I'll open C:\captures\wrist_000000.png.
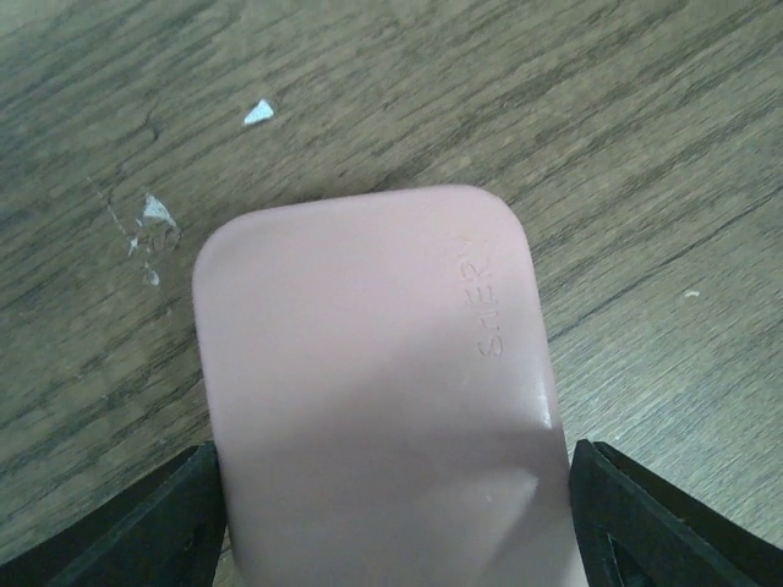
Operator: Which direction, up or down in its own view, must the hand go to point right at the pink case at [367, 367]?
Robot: Move the hand up.
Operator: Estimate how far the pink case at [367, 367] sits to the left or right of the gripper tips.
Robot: Around 6 millimetres left.
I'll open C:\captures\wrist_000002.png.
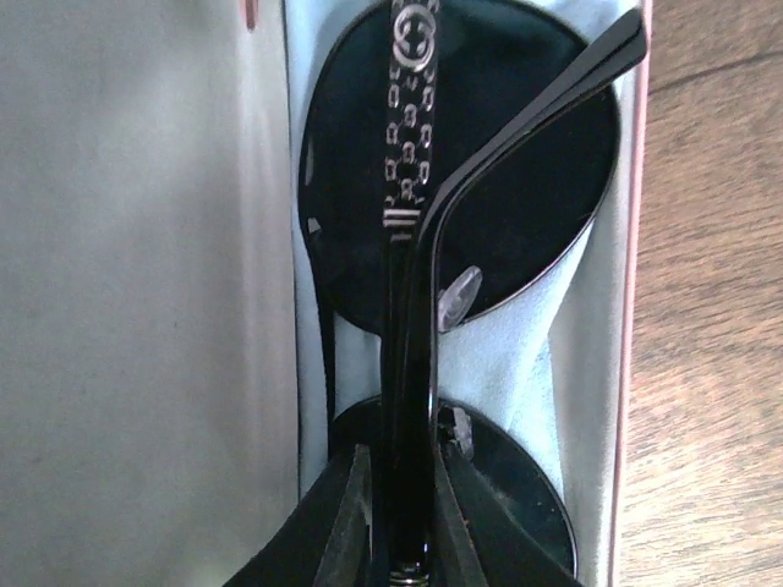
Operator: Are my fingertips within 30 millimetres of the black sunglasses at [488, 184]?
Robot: no
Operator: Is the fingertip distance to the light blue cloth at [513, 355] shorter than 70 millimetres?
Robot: yes
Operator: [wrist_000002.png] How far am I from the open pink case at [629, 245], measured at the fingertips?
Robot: The gap is 67 millimetres.
